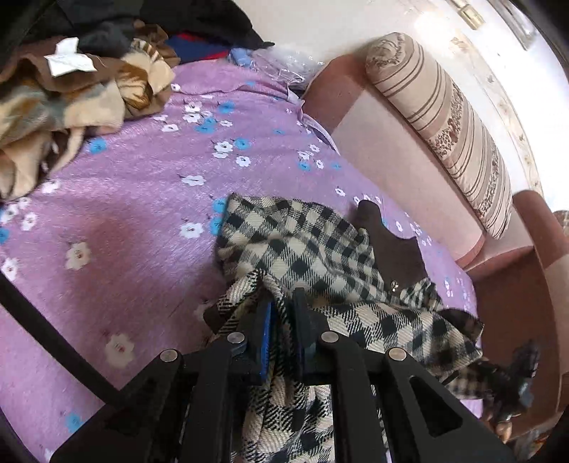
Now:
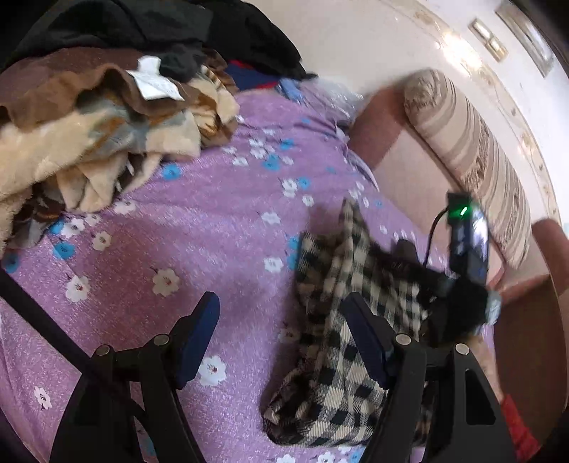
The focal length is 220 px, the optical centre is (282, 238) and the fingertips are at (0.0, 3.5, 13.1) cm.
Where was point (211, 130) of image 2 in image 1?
[140, 100]
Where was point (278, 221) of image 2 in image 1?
[203, 183]
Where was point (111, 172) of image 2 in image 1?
[33, 153]
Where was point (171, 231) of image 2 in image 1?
[87, 203]
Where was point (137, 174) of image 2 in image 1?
[63, 152]
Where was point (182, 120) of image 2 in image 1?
[101, 92]
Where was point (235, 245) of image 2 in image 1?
[150, 211]
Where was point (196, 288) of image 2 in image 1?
[106, 259]
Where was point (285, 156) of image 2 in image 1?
[223, 119]
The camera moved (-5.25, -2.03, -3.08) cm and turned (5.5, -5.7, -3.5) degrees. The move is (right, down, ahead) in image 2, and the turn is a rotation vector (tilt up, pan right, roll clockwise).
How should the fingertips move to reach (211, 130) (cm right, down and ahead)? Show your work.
In image 1: (140, 100)
Lens distortion: too large to triangulate
Estimated depth: about 24.8 cm
Right of the camera: about -9.2 cm
Down from the camera: about -13.9 cm
Offset = (right, down, depth) - fingertips = (-9.2, -13.9, 24.8) - (0.0, 3.5, 13.1) = (-9.2, -17.4, 11.7) cm
Would closing now pinch that exact spot? no
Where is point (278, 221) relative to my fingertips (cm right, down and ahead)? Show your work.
In image 1: (203, 183)
Lens distortion: too large to triangulate
Estimated depth: about 25.5 cm
Right of the camera = (x - centre x) * depth / focal length = (278 - 282) * 25.5 / 220 = -0.5 cm
Down from the camera = (y - centre y) * depth / focal length = (221 - 238) * 25.5 / 220 = -2.0 cm
Offset = (right, down, depth) - fingertips = (-0.5, -2.0, 25.5) - (0.0, 3.5, 13.1) = (-0.5, -5.5, 12.4) cm
Would closing now pinch that exact spot? no
